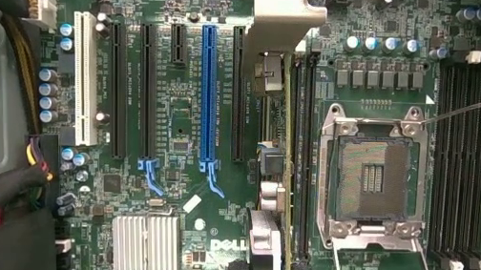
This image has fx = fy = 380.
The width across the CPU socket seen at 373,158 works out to 77mm.
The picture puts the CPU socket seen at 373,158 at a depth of 263mm.
